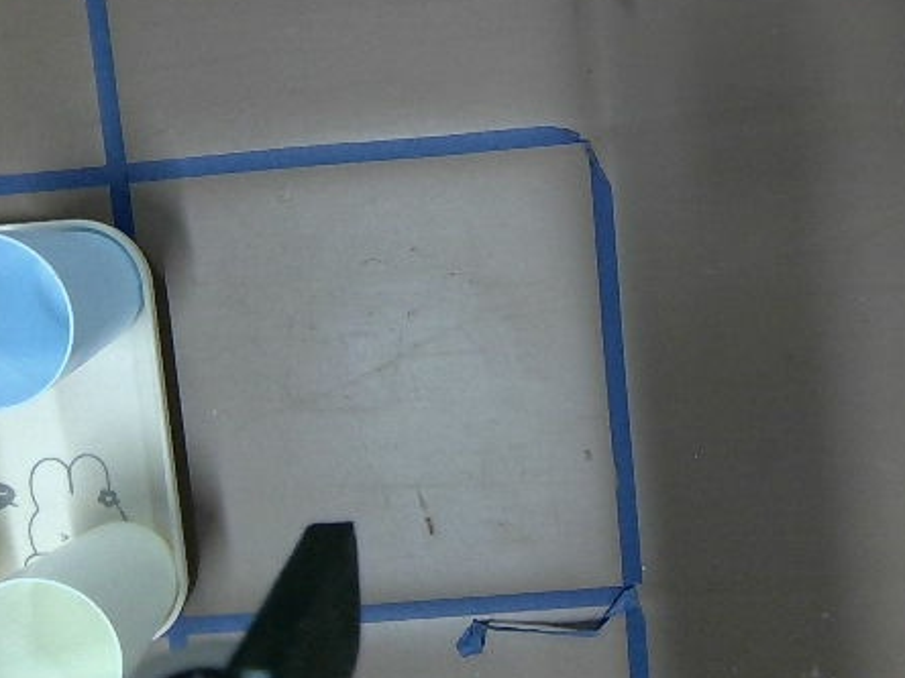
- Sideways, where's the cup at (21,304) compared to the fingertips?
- Left: 291 mm.
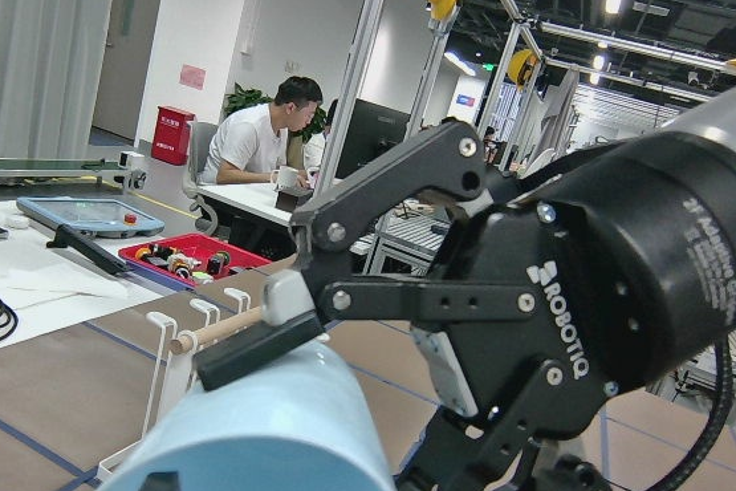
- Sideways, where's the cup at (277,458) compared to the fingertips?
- Left: 24 mm.
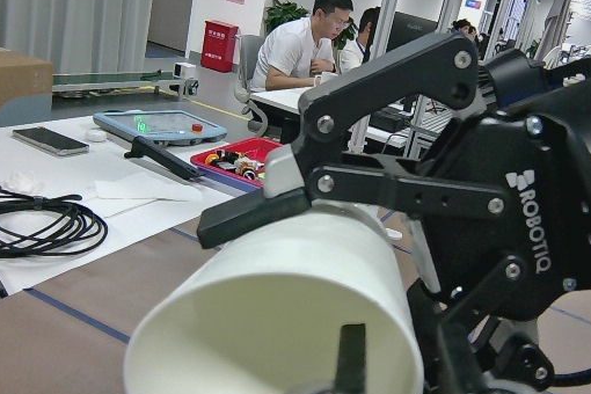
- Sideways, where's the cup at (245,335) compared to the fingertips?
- Left: 49 mm.
